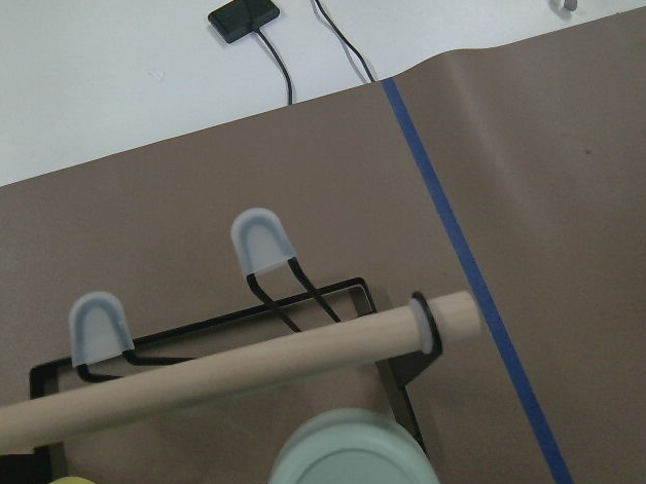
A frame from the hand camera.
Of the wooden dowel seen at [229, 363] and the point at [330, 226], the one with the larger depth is the point at [330, 226].
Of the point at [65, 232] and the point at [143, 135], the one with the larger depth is the point at [143, 135].
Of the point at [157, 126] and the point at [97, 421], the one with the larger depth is the point at [157, 126].
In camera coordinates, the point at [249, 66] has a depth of 545 mm.
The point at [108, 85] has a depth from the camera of 547 mm.
